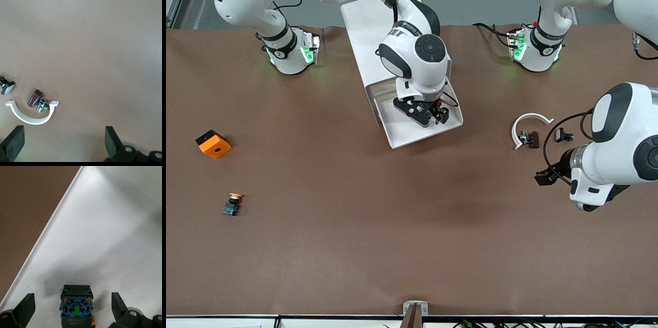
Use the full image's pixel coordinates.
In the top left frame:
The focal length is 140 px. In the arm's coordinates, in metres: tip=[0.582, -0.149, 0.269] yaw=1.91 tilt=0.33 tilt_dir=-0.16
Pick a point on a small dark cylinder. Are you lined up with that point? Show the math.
Small dark cylinder: at (35, 98)
Spot straight below the gripper: (83, 69)
Offset right in the picture ~ -0.160 m
Offset up in the picture ~ -0.096 m
Picture right, in the arm's axes = (cos(yaw), sin(yaw)) = (cos(1.91), sin(1.91)) = (-0.333, 0.943)
Picture up, in the arm's axes = (-sin(yaw), cos(yaw)) = (-0.943, -0.333)
Move = offset right * picture right + offset up * picture up = -0.160 * (-0.333, 0.943) + (-0.096) * (-0.943, -0.333) = (0.144, -0.119) m
New position = tip + move = (0.582, -0.149) + (0.144, -0.119) = (0.726, -0.268) m
Length of the move = sqrt(0.144**2 + (-0.119)**2) = 0.187 m
Lined up (within 0.02 m)? 0.187 >= 0.02, so no
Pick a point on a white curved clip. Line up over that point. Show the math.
White curved clip: at (32, 117)
Spot straight below the gripper: (83, 69)
Offset right in the picture ~ -0.199 m
Offset up in the picture ~ -0.198 m
Picture right, in the arm's axes = (cos(yaw), sin(yaw)) = (cos(1.91), sin(1.91)) = (-0.333, 0.943)
Picture up, in the arm's axes = (-sin(yaw), cos(yaw)) = (-0.943, -0.333)
Move = offset right * picture right + offset up * picture up = -0.199 * (-0.333, 0.943) + (-0.198) * (-0.943, -0.333) = (0.253, -0.122) m
New position = tip + move = (0.582, -0.149) + (0.253, -0.122) = (0.835, -0.271) m
Length of the move = sqrt(0.253**2 + (-0.122)**2) = 0.281 m
Lined up before moving (within 0.02 m)? 0.281 >= 0.02, so no
